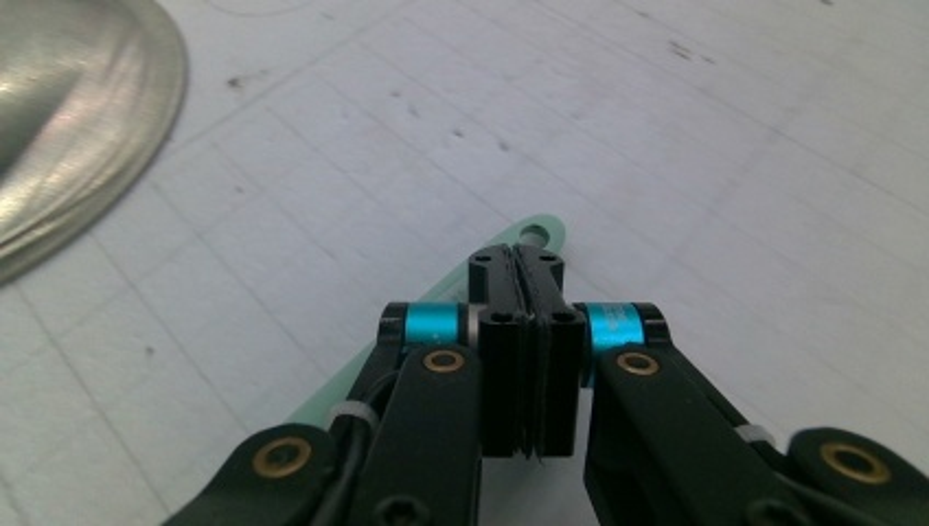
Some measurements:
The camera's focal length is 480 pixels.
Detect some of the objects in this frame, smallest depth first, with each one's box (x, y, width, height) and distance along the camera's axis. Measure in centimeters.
green plastic utensil: [289, 215, 276, 212]; 12.5 cm
silver metal plate: [0, 0, 186, 283]; 14.4 cm

